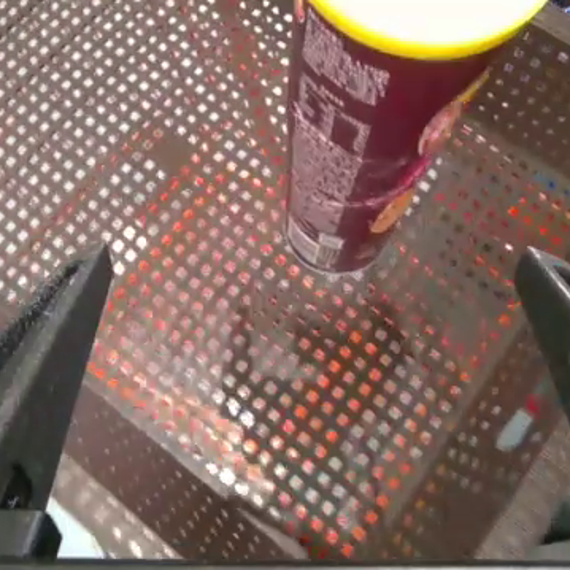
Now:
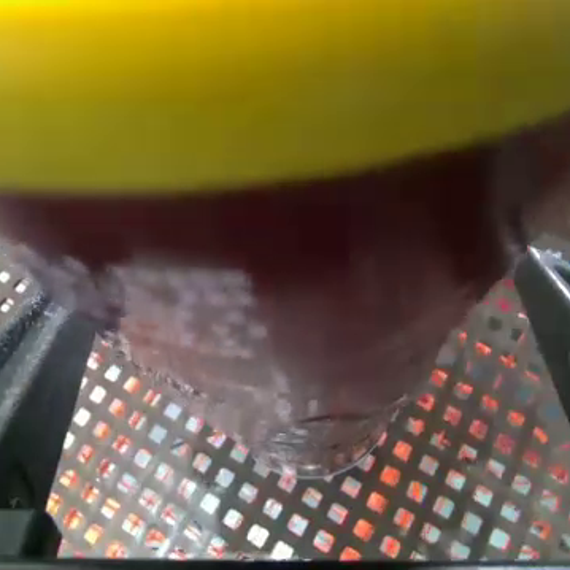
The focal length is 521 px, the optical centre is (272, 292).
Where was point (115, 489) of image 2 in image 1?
[210, 260]
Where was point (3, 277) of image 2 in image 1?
[137, 116]
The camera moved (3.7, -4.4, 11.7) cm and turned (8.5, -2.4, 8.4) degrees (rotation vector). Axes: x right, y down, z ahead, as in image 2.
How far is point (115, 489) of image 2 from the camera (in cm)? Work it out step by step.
In image 1: (210, 260)
Lens distortion: small
Without the rotation = (210, 260) rotated by (-8.5, 2.4, -8.4) degrees = (234, 345)
Disparity in y = 345 - 489 = -144 px
Pixels from centre = 345 - 292 = 53 px
Depth = (focal length * move down - pixels from centre * move ahead) / disparity = (521 * (-4.4) - 53 * 11.7) / (-144) = (-2292.4 - 620.1) / (-144) = -2912.5 / (-144) = 20.2 cm
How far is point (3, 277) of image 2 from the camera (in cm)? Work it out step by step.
In image 1: (137, 116)
Lens distortion: small
Without the rotation = (137, 116) rotated by (-8.5, 2.4, -8.4) degrees = (147, 218)
Disparity in x = 147 - 3 = 144 px
Pixels from centre = 147 - 272 = -125 px
Depth = (focal length * move right - pixels from centre * move ahead) / disparity = (521 * 3.7 - (-125) * 11.7) / 144 = (1927.7 - (-1462.5)) / 144 = 3390.2 / 144 = 23.5 cm
